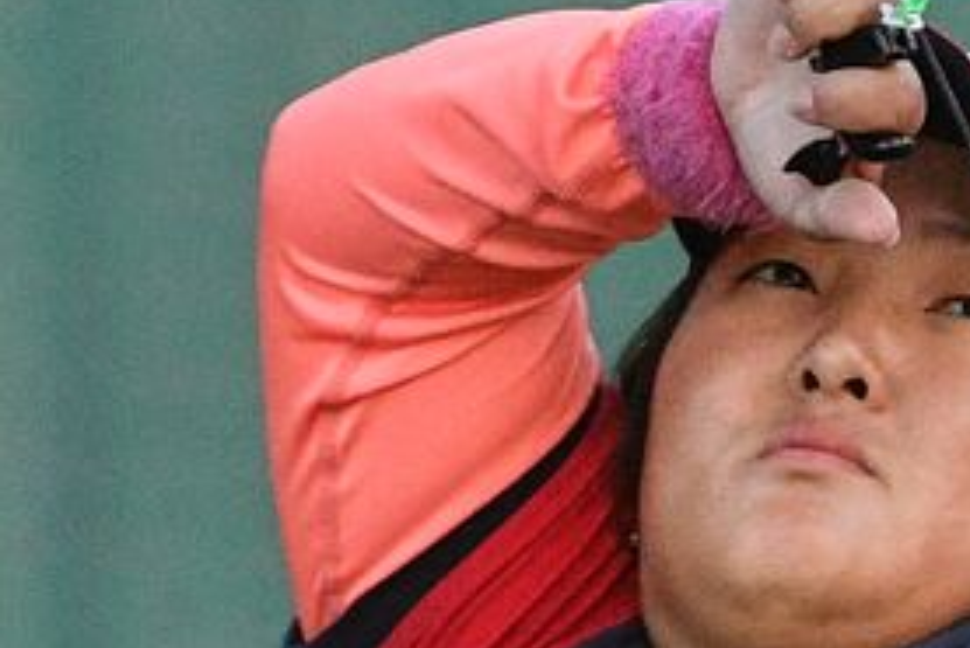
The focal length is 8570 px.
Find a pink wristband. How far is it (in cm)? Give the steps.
Location: (681, 117)
Opposite edges: (653, 8), (712, 225)
Size in the image = √((712 - 653)² + (225 - 8)²) = 225 px
Real size ≈ 9.0 cm
Depth = focal length · real size / size in the image = 8570 · 9.0 / 225 = 342.8 cm
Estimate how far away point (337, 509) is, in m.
3.513
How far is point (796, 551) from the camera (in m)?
3.351
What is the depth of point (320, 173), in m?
3.542
